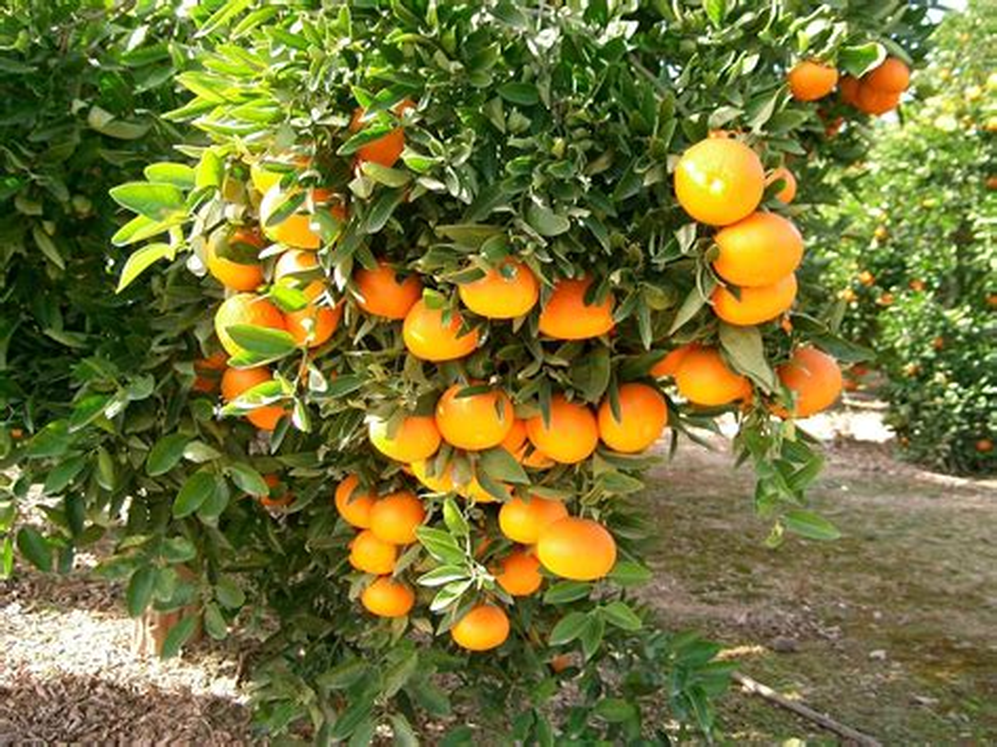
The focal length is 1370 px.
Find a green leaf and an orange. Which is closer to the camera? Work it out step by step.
Green leaf: pixel (150, 198), depth ≈ 116.6 cm
Orange: pixel (758, 251), depth ≈ 101.9 cm
Depths: 101.9 < 116.6
Answer: orange
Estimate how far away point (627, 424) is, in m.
1.15
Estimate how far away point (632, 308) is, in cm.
109.5
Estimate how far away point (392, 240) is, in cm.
115.7
